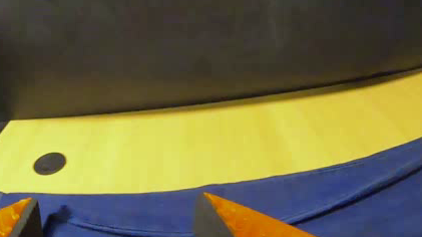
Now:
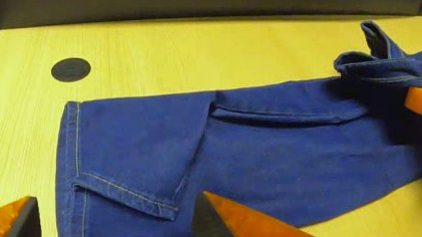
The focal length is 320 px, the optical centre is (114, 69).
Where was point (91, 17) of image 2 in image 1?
[82, 110]
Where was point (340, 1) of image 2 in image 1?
[358, 63]
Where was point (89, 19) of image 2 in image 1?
[85, 112]
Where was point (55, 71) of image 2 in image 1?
[36, 165]
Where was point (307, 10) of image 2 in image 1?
[317, 81]
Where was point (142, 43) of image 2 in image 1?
[122, 137]
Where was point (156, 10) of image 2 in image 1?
[142, 101]
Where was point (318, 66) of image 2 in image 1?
[309, 155]
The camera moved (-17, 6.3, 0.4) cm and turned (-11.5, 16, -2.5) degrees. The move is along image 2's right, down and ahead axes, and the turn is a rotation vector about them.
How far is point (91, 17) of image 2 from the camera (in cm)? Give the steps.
In image 1: (82, 110)
Lens distortion: too large to triangulate
Estimated depth ≈ 51.4 cm
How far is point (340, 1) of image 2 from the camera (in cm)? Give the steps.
In image 1: (358, 63)
Lens distortion: too large to triangulate
Estimated depth ≈ 51.4 cm
